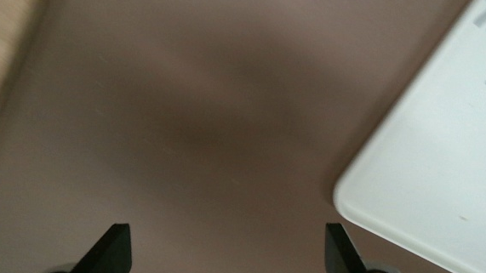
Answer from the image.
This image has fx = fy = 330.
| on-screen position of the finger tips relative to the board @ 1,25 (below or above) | Below. |
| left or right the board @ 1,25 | Left. |
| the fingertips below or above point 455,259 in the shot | Above. |
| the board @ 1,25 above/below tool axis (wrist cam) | 4.8 inches up. |
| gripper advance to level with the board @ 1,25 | 5.5 inches. |
